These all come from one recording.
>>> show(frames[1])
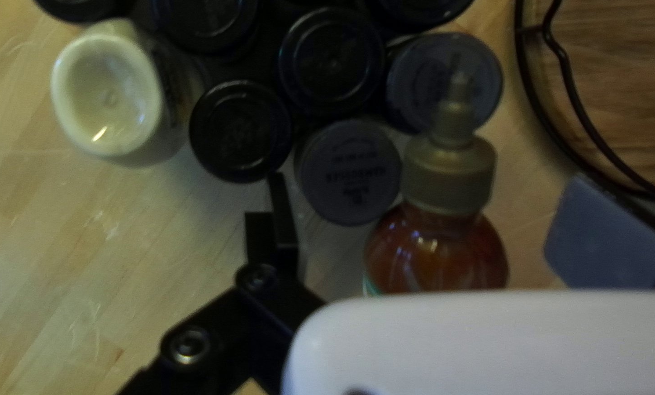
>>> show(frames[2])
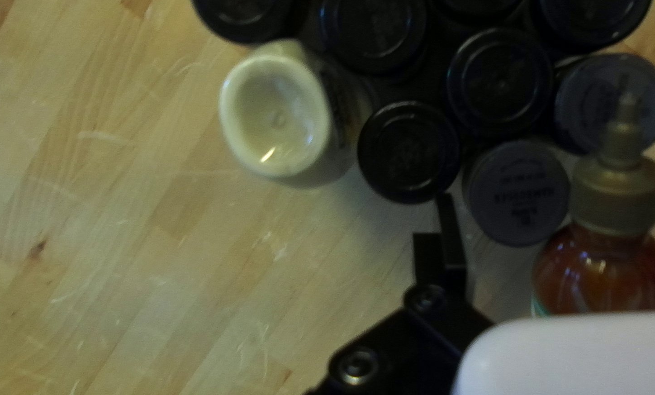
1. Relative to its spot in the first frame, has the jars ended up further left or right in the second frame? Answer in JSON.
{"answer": "right"}
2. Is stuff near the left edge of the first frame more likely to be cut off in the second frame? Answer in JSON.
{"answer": "no"}
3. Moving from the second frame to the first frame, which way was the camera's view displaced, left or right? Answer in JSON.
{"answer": "right"}
